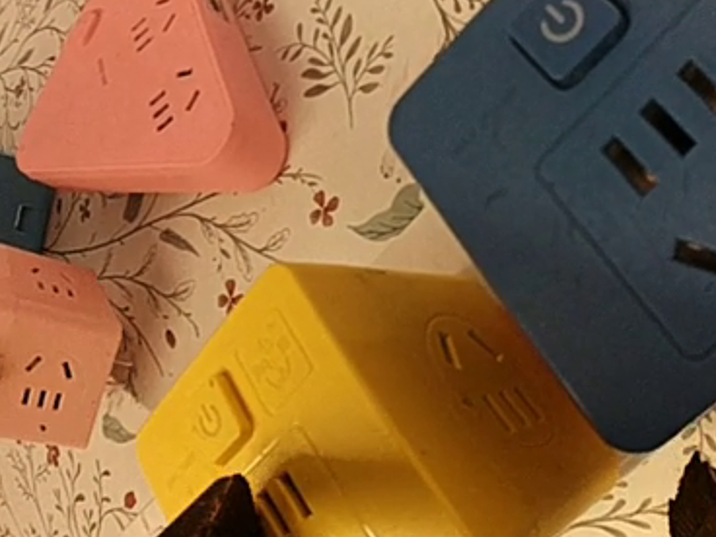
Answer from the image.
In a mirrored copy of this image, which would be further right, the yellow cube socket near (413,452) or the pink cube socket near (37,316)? the pink cube socket
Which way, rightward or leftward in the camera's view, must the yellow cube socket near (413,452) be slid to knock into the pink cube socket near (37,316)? leftward
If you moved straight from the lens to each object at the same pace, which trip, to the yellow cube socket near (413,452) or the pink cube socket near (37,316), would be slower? the pink cube socket
